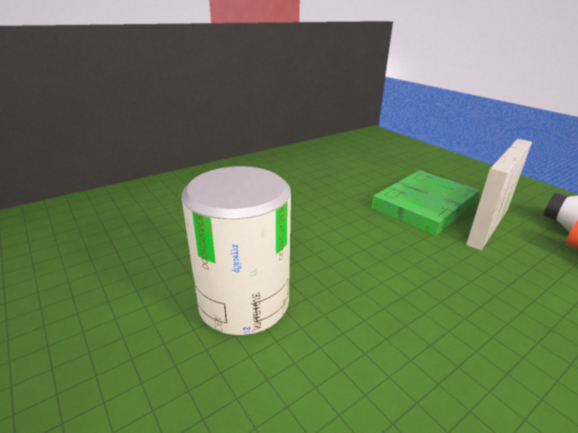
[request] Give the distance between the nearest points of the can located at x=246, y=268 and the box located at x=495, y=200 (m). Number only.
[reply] 0.20
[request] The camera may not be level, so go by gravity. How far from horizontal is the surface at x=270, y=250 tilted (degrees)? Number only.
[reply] 90
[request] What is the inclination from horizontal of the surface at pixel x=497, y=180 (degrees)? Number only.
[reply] 90
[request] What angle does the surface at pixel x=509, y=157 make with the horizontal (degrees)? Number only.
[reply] 0
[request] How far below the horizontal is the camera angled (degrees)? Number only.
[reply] 31
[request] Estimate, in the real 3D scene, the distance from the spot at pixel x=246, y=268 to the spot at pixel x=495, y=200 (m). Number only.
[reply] 0.25
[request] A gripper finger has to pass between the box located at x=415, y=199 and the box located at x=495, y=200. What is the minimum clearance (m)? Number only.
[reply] 0.02
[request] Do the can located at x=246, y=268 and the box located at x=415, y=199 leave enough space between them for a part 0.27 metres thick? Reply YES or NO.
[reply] NO
